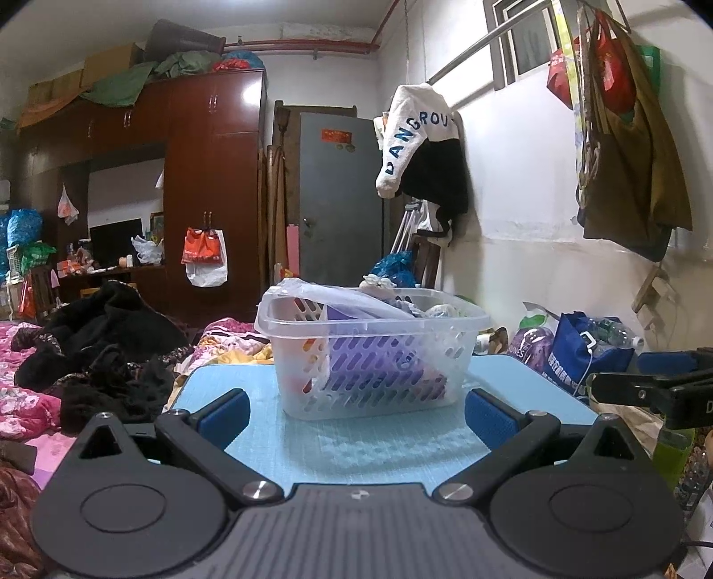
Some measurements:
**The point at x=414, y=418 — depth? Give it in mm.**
395

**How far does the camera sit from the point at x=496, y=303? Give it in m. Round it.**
1.35

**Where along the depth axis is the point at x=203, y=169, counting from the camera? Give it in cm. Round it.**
217

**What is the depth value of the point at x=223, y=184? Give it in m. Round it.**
2.24

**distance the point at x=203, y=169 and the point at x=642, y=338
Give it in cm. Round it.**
273

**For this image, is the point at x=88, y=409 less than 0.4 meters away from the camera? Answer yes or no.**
No

